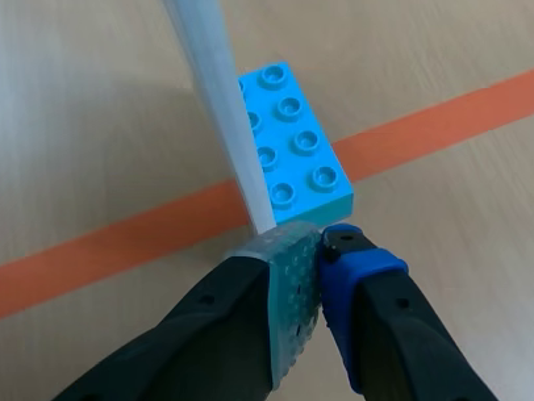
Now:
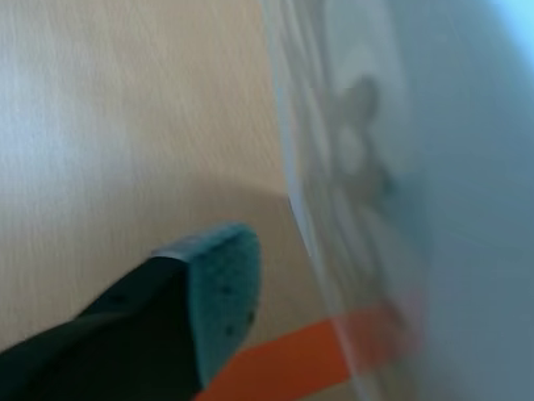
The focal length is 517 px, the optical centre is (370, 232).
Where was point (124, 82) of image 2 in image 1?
[57, 2]
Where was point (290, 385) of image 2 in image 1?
[192, 233]
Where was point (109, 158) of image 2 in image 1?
[45, 64]
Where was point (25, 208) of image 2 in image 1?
out of view
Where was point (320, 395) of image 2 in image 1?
[216, 239]
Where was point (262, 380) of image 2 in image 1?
[169, 230]
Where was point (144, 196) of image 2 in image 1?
[74, 93]
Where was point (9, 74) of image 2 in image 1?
out of view
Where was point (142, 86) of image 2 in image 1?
[73, 5]
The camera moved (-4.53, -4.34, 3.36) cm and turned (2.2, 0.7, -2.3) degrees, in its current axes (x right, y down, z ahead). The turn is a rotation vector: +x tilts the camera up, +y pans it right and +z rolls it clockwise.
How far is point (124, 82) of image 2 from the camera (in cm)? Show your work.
In image 1: (57, 2)
Lens distortion: small
With the camera's turn undone = (57, 2) rotated by (-2.2, -0.7, 2.3) degrees = (63, 12)
Disparity in y = 12 - 82 = -70 px
Pixels from centre = 12 - 232 = -220 px
Depth = (focal length · move down - pixels from centre · move ahead) / disparity = (517 · (-4.34) - (-220) · 3.36) / (-70) = (-2243.78 - (-739.2)) / (-70) = -1504.58 / (-70) = 21.5 cm
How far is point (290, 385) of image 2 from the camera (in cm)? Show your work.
In image 1: (192, 233)
Lens distortion: small
With the camera's turn undone = (192, 233) rotated by (-2.2, -0.7, 2.3) degrees = (185, 246)
Disparity in y = 246 - 385 = -139 px
Pixels from centre = 246 - 232 = 14 px
Depth = (focal length · move down - pixels from centre · move ahead) / disparity = (517 · (-4.34) - 14 · 3.36) / (-139) = (-2243.78 - 47.04) / (-139) = -2290.82 / (-139) = 16.5 cm
